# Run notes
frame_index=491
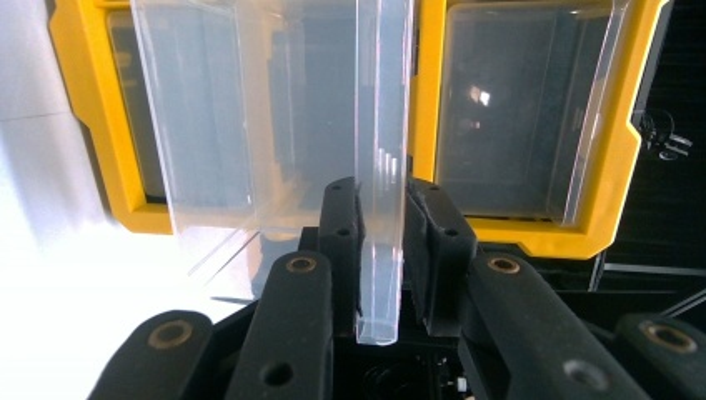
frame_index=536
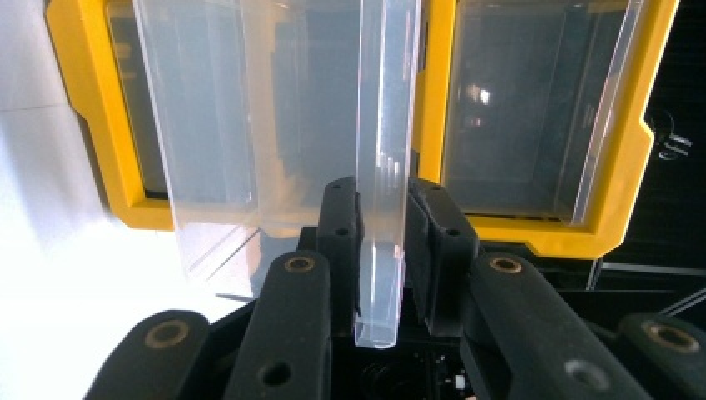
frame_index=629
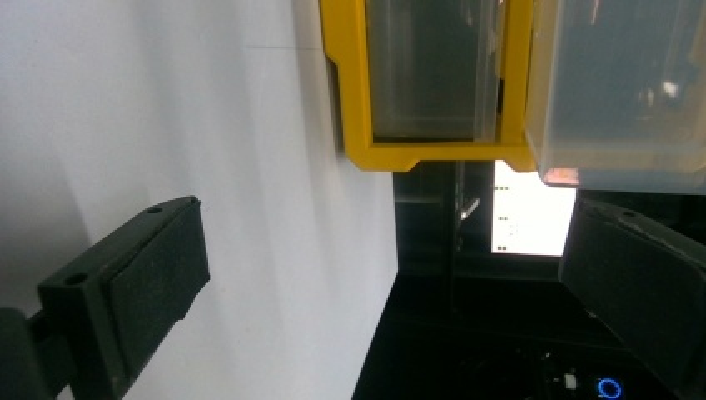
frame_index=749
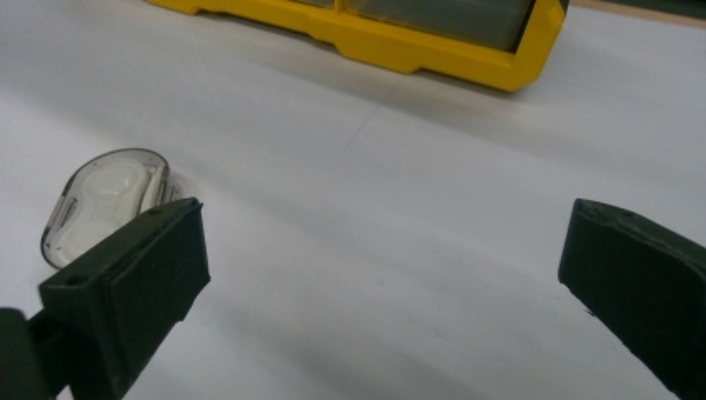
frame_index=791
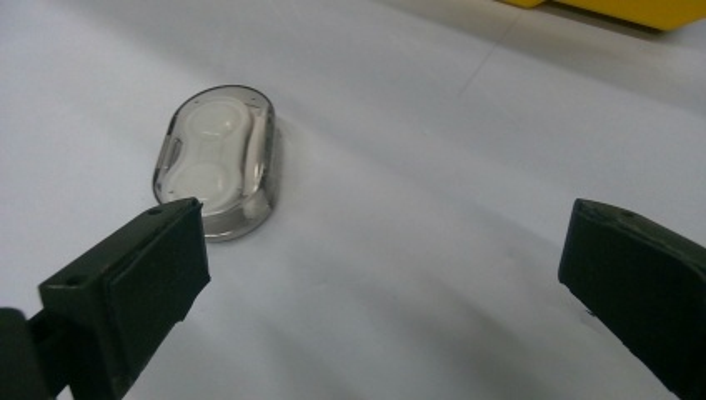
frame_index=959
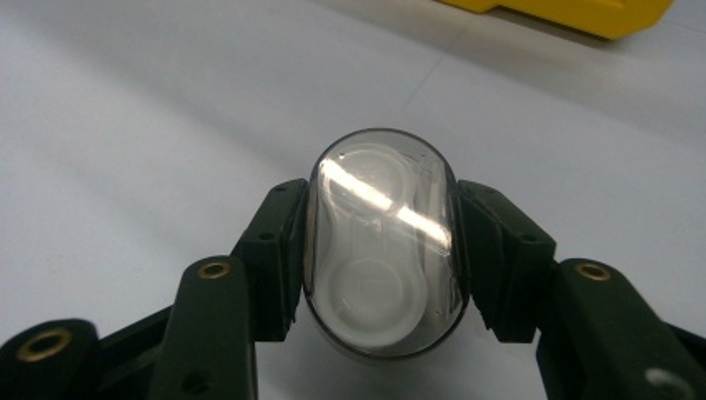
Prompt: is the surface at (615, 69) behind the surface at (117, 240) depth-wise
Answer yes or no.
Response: Yes

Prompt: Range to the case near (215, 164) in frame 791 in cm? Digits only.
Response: 12.3

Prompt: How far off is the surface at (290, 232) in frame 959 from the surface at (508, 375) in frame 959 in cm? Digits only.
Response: 8.1

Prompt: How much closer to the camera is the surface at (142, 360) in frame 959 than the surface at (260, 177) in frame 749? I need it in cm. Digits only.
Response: 11.7

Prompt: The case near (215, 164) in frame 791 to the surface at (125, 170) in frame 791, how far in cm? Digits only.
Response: 5.1

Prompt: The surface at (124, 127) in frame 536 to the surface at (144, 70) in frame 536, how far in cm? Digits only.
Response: 3.7

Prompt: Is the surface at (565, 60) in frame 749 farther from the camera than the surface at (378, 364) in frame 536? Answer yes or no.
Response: No

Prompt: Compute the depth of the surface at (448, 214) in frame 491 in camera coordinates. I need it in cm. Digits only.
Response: 8.7

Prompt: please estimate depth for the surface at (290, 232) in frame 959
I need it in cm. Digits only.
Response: 7.7

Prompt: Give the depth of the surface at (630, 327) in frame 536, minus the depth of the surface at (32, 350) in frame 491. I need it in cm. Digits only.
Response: -13.7

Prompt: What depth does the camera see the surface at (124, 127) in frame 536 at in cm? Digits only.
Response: 21.7

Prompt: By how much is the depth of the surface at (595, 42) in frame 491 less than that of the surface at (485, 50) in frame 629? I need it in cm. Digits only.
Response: 3.1

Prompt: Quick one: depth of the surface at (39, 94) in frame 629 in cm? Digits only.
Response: 7.7

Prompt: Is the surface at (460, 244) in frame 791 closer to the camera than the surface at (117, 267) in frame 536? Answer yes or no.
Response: Yes

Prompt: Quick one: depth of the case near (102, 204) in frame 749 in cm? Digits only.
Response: 13.8

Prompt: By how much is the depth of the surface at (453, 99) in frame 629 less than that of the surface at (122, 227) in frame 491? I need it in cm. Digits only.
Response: 3.5

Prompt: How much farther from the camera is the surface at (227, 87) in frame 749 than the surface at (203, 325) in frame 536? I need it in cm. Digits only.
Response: 16.7

